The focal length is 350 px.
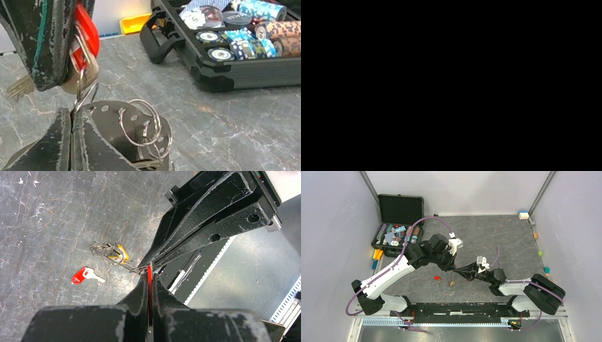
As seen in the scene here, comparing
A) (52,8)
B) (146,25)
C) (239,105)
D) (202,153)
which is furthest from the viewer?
(146,25)

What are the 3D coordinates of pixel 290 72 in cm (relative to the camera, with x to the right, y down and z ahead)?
(19.6, -1.9, 55.2)

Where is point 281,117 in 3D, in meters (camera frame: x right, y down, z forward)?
(0.172, 0.042, 0.516)

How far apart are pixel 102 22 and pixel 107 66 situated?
0.199 metres

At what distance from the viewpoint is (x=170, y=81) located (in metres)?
0.579

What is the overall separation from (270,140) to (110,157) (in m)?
0.418

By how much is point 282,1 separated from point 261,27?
0.528 ft

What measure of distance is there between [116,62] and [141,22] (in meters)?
0.181

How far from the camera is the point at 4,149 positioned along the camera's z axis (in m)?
0.429

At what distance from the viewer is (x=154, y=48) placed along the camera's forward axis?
0.630 m

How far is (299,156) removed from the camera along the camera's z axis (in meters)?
0.456

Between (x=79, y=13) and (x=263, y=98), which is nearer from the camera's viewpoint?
(x=79, y=13)

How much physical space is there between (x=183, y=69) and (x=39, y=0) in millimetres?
504

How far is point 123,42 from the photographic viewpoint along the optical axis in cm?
69.4

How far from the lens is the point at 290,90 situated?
22.38 inches

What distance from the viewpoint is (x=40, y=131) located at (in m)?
0.461

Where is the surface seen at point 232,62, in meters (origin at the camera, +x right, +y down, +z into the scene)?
(0.111, -0.033, 0.524)

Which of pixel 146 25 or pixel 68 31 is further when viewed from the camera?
pixel 146 25

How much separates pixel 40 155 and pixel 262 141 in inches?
16.57

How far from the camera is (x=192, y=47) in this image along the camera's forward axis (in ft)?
1.832

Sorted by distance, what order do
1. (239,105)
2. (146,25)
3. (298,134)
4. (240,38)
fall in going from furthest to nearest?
(146,25), (240,38), (239,105), (298,134)

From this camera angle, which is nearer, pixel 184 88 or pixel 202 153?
pixel 202 153

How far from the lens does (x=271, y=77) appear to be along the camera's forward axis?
1.806ft
